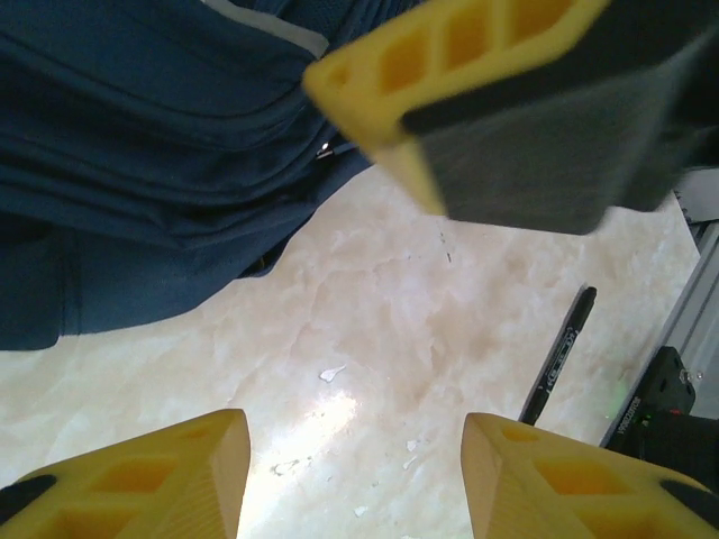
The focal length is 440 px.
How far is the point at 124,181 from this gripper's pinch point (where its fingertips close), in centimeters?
10.5

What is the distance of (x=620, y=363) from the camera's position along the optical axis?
1.292 ft

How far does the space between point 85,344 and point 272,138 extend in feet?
0.378

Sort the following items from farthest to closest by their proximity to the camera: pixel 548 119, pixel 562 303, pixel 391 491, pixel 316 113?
pixel 562 303
pixel 391 491
pixel 316 113
pixel 548 119

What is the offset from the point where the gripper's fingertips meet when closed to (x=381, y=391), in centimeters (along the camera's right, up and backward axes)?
(1.6, -3.5, -16.4)

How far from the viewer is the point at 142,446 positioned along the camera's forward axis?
0.243 feet

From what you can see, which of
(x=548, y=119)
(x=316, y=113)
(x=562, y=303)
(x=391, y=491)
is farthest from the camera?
(x=562, y=303)

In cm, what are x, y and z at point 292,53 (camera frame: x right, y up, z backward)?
(-2.1, 7.8, -15.5)

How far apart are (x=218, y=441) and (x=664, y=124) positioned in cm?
8.9

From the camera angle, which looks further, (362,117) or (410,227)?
(410,227)

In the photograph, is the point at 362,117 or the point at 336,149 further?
the point at 336,149

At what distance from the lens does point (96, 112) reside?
0.135 meters

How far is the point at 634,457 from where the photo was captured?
36.6cm

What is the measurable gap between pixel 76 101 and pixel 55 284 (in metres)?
0.056

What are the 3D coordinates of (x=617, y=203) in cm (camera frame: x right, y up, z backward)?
(5.8, 1.5, -9.7)

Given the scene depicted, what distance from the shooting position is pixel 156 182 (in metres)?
0.144

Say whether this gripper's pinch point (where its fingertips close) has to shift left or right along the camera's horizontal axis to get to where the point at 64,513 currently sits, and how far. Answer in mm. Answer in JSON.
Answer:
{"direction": "left", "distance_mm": 39}

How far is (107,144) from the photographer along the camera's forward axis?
0.136 metres

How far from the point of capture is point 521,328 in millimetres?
327

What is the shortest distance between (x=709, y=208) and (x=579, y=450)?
614 millimetres

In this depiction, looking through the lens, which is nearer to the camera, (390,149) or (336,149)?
(390,149)

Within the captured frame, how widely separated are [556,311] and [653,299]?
0.523ft

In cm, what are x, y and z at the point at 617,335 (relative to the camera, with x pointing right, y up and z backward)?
(23.9, -5.6, -39.5)

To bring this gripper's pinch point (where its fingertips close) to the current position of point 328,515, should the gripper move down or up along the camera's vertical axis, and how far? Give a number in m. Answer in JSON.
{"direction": "down", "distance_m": 0.095}

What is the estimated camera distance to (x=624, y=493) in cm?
6.3

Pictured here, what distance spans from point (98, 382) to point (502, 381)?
9.87 inches

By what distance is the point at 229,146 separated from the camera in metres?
0.157
